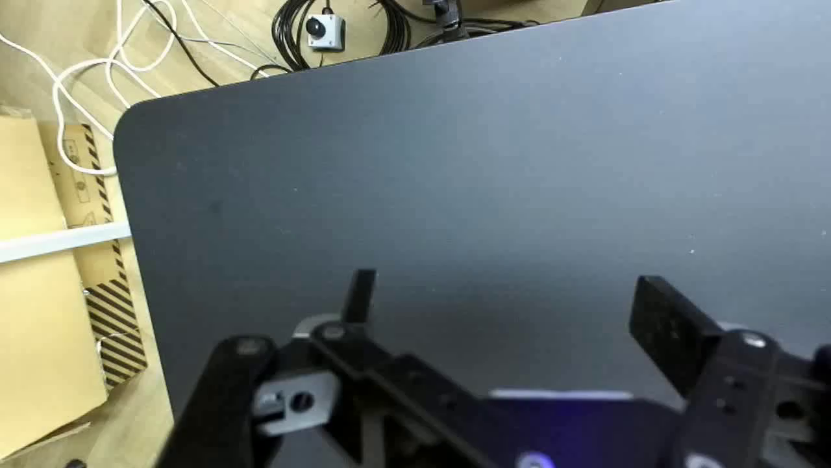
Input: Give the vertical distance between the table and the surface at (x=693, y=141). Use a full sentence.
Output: The surface at (x=693, y=141) is 0.0 cm above the table.
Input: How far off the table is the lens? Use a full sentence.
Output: The lens's height over the table is 45.9 cm.
